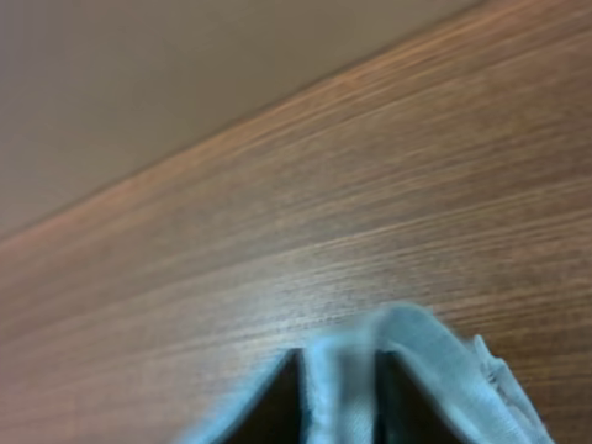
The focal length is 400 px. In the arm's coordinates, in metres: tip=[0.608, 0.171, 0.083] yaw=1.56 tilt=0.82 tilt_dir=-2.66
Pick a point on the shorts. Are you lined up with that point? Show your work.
Shorts: at (454, 358)
Going straight down, the gripper lands at: (441, 352)
Gap right in the picture ≈ 0.005 m
Gap up in the picture ≈ -0.002 m
Picture right, in the arm's axes = (cos(yaw), sin(yaw)) = (cos(1.56), sin(1.56)) = (0.011, 1.000)
Picture up, in the arm's axes = (-sin(yaw), cos(yaw)) = (-1.000, 0.011)
Move = gap right × picture right + gap up × picture up = 0.005 × (0.011, 1.000) + (-0.002) × (-1.000, 0.011) = (0.002, 0.005) m
Goal = tip + move = (0.608, 0.171) + (0.002, 0.005) = (0.610, 0.176) m
Length of the move = √(0.002² + 0.005²) = 0.005 m
Lined up (within 0.02 m)? 0.005 < 0.02, so yes
